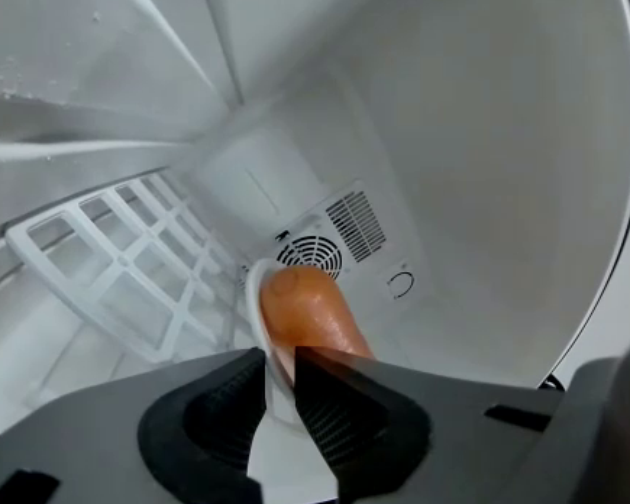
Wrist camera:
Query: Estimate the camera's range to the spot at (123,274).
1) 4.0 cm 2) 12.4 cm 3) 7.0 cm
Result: 3
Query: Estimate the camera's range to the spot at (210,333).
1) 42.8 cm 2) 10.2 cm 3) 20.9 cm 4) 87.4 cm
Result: 2
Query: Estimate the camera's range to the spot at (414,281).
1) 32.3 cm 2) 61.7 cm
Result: 1
